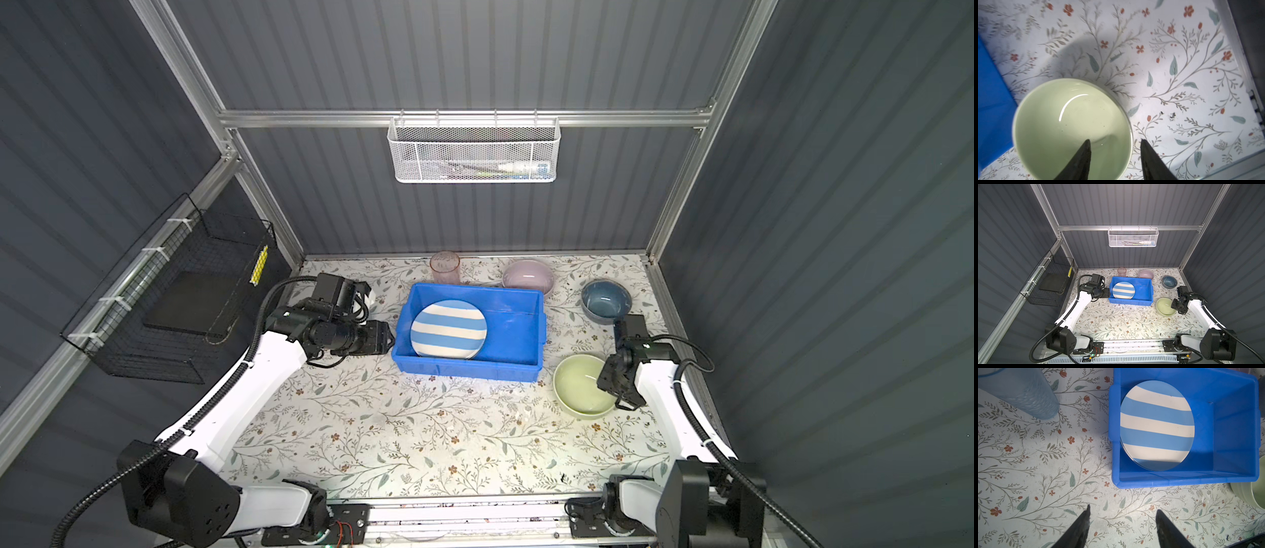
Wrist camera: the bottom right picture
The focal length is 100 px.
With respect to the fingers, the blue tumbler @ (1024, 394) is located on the left.
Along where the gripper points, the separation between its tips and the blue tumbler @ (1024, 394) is 104 millimeters.
